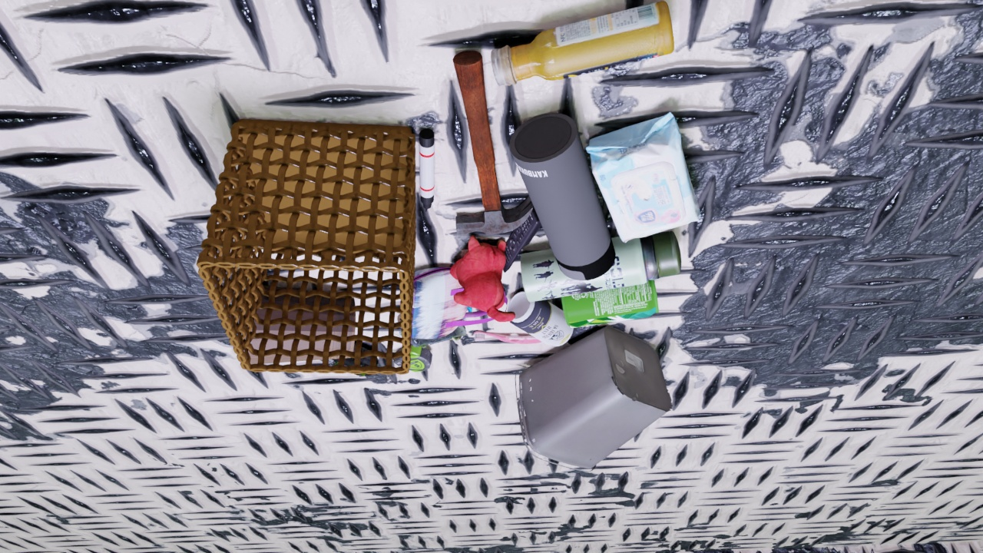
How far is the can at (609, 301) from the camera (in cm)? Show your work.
Edge pixels: (564, 314), (657, 297)
Physical span ≈ 15.0 cm
Span in pixels = sqrt((657 - 564)^2 + (314 - 297)^2) = 95 px
Focal length ≈ 700 px
Distance from the camera = focal length * physical span / span in pixels = 700 * 15.0 / 95 = 110.5 cm
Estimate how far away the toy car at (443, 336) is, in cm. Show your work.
Edge pixels: (412, 338), (466, 330)
Physical span ≈ 9.6 cm
Span in pixels = sqrt((466 - 412)^2 + (338 - 330)^2) = 55 px
Distance from the camera = focal length * physical span / span in pixels = 700 * 9.6 / 55 = 122.2 cm
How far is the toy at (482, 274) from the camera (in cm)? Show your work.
Edge pixels: (470, 236), (511, 320)
Physical span ≈ 13.8 cm
Span in pixels = sqrt((511 - 470)^2 + (320 - 236)^2) = 93 px
Distance from the camera = focal length * physical span / span in pixels = 700 * 13.8 / 93 = 103.9 cm
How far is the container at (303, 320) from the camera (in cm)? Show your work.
Edge pixels: (248, 342), (359, 342)
Physical span ≈ 18.0 cm
Span in pixels = 359 - 248 = 111 px
Distance from the camera = focal length * physical span / span in pixels = 700 * 18.0 / 111 = 113.5 cm
